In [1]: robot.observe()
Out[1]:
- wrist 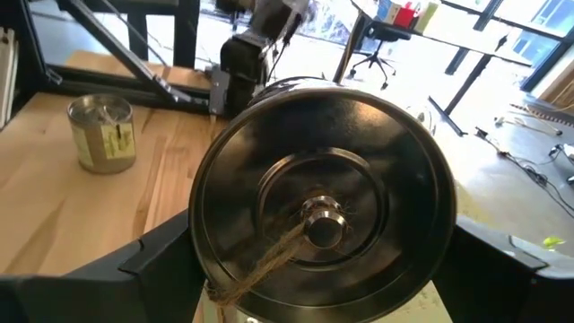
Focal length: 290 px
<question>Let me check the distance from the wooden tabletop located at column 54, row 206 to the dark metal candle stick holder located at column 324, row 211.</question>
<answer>approximately 0.436 metres</answer>
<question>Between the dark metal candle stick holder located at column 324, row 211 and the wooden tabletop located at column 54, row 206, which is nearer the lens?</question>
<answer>the dark metal candle stick holder</answer>
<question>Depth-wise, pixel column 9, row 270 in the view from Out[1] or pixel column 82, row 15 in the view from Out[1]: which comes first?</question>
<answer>pixel column 9, row 270 in the view from Out[1]</answer>
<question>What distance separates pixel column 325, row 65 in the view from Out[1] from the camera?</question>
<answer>approximately 3.176 metres</answer>
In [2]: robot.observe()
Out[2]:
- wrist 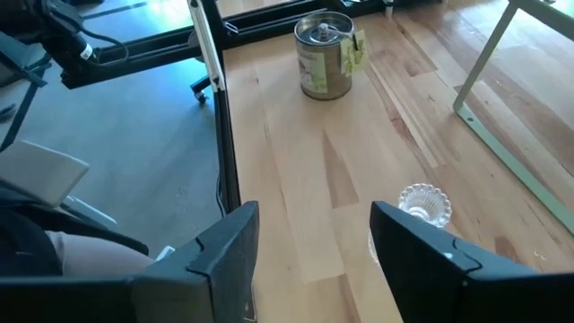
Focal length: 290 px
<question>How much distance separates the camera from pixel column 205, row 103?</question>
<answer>approximately 1.671 metres</answer>
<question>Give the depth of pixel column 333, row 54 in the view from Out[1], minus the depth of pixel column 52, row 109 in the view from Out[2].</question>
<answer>1.604 metres</answer>
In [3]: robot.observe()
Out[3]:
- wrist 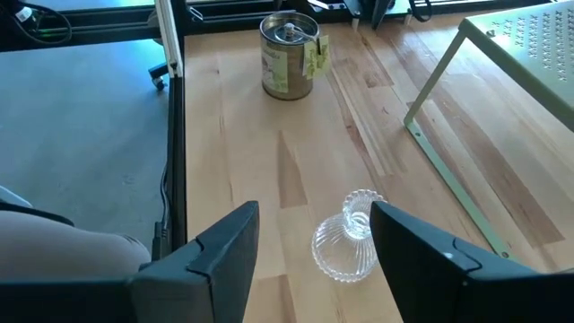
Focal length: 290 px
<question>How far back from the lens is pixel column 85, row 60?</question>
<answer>approximately 1.698 metres</answer>
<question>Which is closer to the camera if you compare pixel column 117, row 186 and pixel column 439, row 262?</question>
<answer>pixel column 439, row 262</answer>
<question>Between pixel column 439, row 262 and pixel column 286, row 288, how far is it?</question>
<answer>approximately 0.241 metres</answer>
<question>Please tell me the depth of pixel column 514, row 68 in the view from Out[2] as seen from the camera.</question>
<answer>approximately 0.411 metres</answer>
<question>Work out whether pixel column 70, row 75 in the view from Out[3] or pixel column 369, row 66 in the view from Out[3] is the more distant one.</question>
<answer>pixel column 70, row 75 in the view from Out[3]</answer>
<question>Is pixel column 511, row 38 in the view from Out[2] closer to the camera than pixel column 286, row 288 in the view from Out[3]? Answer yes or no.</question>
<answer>no</answer>
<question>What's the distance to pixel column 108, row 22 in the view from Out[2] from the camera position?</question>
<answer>approximately 2.427 metres</answer>
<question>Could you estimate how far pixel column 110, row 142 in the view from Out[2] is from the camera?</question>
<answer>approximately 1.602 metres</answer>
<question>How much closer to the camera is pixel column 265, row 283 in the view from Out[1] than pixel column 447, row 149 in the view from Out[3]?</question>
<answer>0.296 metres</answer>
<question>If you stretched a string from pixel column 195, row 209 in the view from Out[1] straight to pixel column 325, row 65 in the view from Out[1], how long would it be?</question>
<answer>approximately 3.292 metres</answer>
